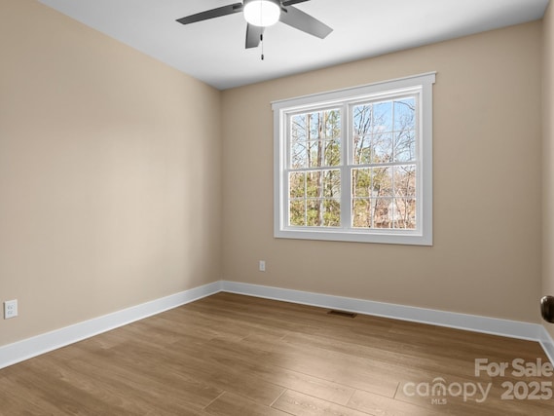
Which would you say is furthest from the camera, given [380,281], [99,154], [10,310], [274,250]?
[274,250]

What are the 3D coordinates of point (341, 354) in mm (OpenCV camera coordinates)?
(493, 1128, 2691)

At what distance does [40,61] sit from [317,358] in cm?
315

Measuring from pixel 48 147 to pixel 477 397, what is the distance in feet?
11.4

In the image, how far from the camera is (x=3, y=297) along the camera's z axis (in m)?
2.41

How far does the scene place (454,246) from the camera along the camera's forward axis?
132 inches

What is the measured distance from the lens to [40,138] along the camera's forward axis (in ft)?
8.68

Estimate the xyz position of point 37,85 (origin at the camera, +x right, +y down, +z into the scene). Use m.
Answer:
(-1.87, -0.96, 2.63)

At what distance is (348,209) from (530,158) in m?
1.69

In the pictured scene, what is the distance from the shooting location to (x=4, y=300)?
2418mm

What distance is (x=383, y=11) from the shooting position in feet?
9.36

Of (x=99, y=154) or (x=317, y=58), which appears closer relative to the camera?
(x=99, y=154)

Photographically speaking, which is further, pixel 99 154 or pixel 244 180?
pixel 244 180

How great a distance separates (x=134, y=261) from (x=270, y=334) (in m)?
1.56

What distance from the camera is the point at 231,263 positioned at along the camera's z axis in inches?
183

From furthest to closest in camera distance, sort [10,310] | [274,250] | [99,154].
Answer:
[274,250]
[99,154]
[10,310]

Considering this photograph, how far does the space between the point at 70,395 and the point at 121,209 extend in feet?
5.68

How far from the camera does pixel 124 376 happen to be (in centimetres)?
228

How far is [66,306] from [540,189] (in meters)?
4.13

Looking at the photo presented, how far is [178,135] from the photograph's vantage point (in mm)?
4024

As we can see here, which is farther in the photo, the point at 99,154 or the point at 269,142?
the point at 269,142

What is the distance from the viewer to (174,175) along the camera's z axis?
398 cm

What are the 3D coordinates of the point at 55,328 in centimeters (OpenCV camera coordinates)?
(-180, 98, 275)
